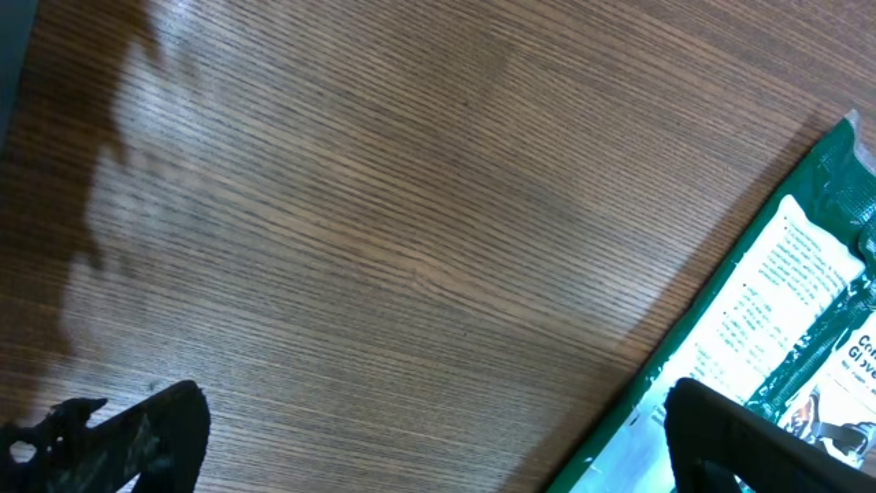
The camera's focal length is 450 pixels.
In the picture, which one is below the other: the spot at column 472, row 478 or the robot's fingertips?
The spot at column 472, row 478.
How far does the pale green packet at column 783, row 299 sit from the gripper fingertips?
19.4 cm.
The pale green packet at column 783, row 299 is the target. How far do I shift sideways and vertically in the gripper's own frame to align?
Right by 16.0 cm; down by 3.9 cm.
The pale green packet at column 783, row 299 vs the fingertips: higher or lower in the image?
Higher.
